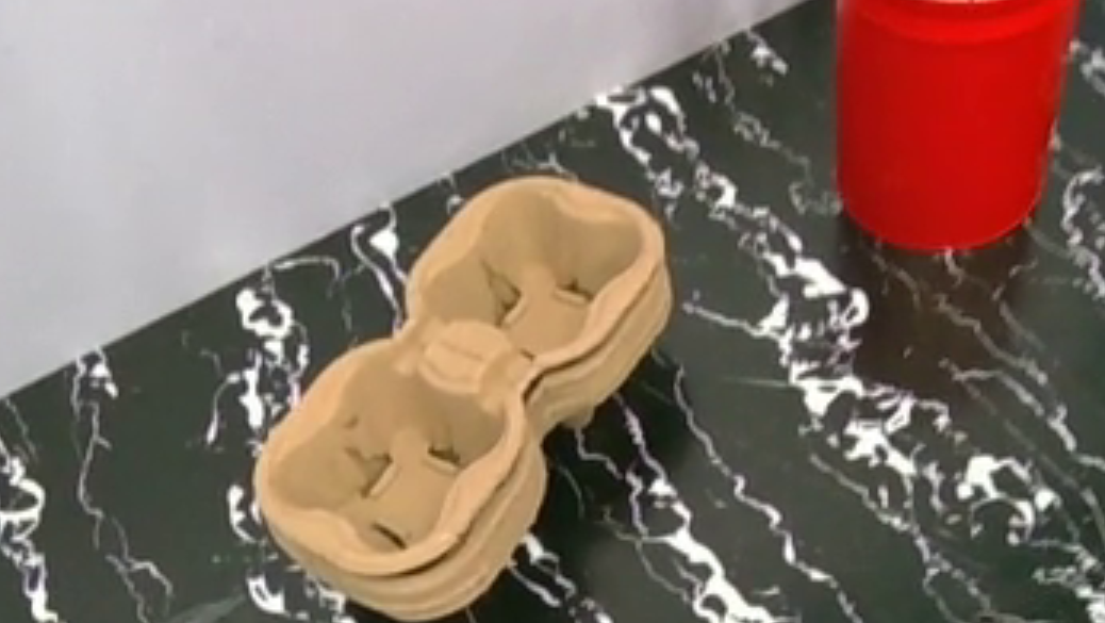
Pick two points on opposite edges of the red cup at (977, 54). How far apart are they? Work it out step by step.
True size ≈ 10.0 cm
Endpoints: (838, 26), (1060, 71)
Size in the image = sqrt((1060 - 838)^2 + (71 - 26)^2) = 227 px
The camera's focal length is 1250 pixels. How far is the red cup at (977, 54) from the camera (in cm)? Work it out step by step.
Distance = focal length * true size / size in the image = 1250 * 10.0 / 227 = 55.1 cm
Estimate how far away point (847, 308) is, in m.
0.617
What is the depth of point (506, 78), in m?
0.674
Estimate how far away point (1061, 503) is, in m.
0.549
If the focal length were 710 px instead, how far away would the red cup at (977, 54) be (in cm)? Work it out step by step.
Distance = focal length * true size / size in the image = 710 * 10.0 / 227 = 31.3 cm
